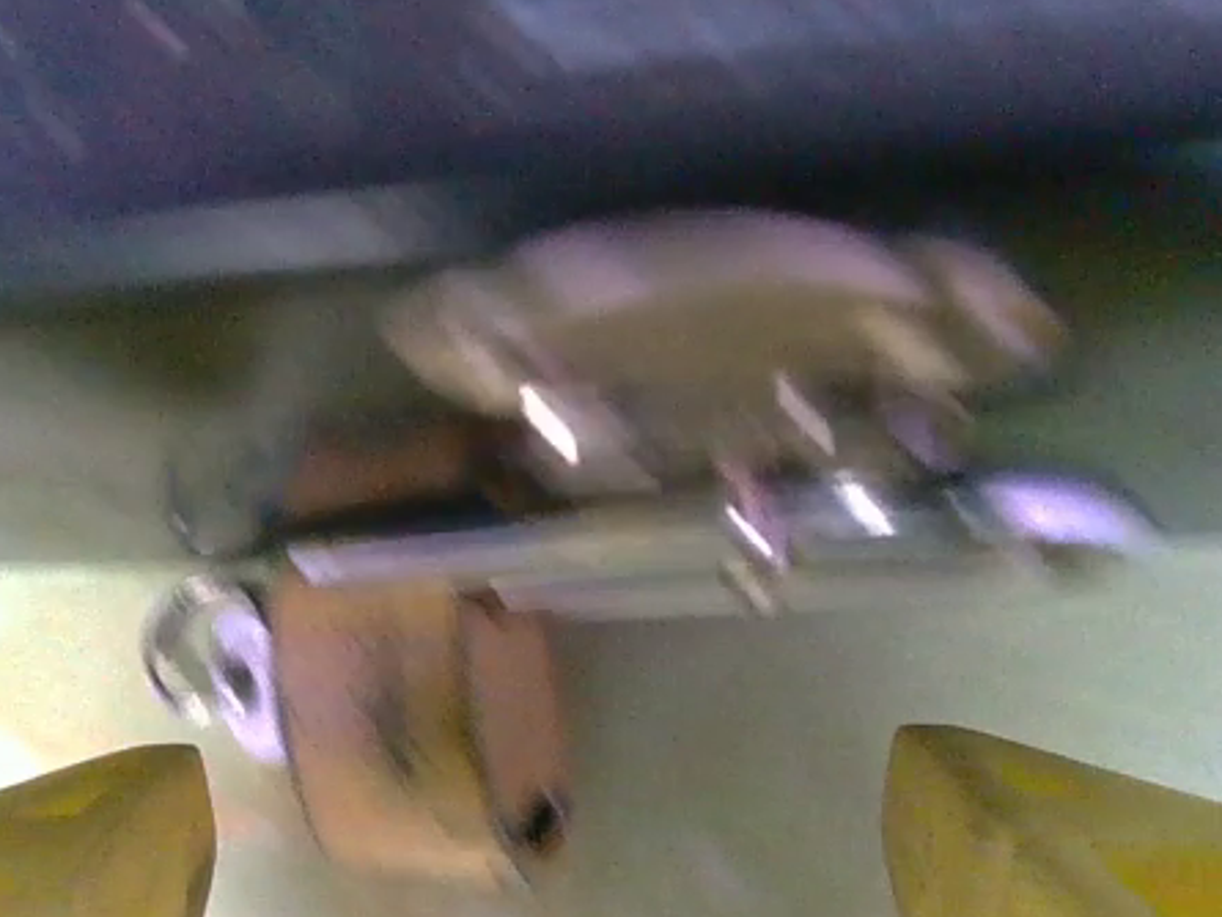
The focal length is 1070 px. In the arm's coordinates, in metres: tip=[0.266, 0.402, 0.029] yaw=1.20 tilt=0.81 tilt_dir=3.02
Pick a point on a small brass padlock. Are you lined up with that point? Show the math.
Small brass padlock: pixel (410, 726)
Going straight down, the gripper lands at: (558, 786)
Error right in the picture ≈ -0.010 m
Error up in the picture ≈ 0.006 m
Picture right, in the arm's axes = (cos(yaw), sin(yaw)) = (cos(1.20), sin(1.20)) = (0.362, 0.932)
Picture up, in the arm's axes = (-sin(yaw), cos(yaw)) = (-0.932, 0.362)
Move = error right · picture right + error up · picture up = -0.010 · (0.362, 0.932) + 0.006 · (-0.932, 0.362) = (-0.009, -0.007) m
Goal = tip + move = (0.266, 0.402) + (-0.009, -0.007) = (0.257, 0.395) m
Length of the move = √((-0.009)² + (-0.007)²) = 0.011 m
Lined up (within 0.02 m)? 0.011 < 0.02, so yes
